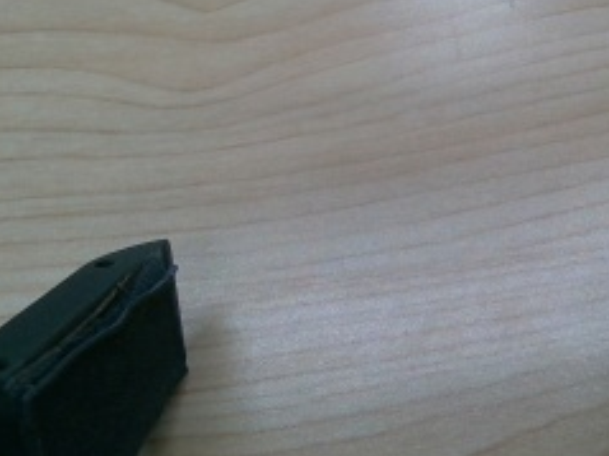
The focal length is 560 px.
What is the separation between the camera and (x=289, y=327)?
103 millimetres

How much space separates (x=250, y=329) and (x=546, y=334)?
0.05m

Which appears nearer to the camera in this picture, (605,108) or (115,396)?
(115,396)

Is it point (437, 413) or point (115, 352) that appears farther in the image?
point (437, 413)

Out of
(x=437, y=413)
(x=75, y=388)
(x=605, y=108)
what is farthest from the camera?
(x=605, y=108)

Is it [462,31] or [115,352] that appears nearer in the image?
[115,352]

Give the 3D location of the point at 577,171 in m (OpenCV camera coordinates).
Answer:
(0.056, -0.012, 0.108)

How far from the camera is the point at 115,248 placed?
0.12 metres

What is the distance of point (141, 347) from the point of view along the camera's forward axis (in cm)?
7.7

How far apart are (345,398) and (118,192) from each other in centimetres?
6.4

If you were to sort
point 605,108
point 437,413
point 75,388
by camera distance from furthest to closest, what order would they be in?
point 605,108, point 437,413, point 75,388

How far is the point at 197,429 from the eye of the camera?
0.10m

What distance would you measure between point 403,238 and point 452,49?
5.0 centimetres

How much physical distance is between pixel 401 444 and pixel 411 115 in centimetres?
6.8

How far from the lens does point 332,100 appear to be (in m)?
0.12

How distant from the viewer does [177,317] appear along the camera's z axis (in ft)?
0.28

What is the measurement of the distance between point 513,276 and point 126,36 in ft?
0.35

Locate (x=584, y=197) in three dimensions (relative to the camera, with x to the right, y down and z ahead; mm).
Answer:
(57, -6, 105)

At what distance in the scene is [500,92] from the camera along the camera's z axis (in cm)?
11.9

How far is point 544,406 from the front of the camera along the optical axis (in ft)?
0.29

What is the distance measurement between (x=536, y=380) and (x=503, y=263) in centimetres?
2.3

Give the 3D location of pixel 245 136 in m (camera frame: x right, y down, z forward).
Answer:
(-0.012, -0.020, 0.124)

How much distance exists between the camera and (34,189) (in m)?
0.12
